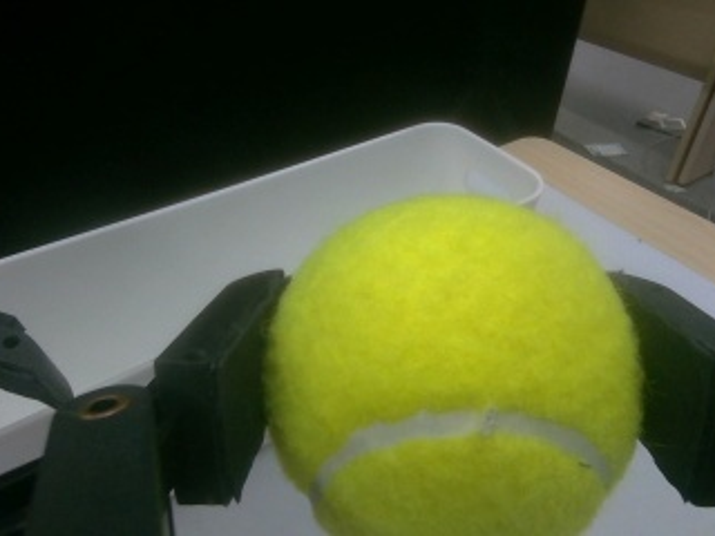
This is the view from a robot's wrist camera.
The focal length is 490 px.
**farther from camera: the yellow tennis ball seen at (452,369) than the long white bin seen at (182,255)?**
No

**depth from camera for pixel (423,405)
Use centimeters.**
6.8cm

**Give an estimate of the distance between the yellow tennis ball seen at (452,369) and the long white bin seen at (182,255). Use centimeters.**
22.1cm

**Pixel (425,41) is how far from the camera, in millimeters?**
1311mm

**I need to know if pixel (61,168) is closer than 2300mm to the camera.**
Yes

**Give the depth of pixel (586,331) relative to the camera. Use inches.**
2.9in

